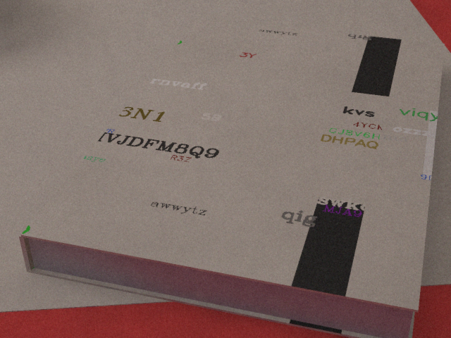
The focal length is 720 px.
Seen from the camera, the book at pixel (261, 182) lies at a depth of 30.6cm.
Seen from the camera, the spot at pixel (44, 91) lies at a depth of 41.8cm.
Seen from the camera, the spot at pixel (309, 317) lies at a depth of 26.2cm.
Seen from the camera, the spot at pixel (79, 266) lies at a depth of 28.2cm.
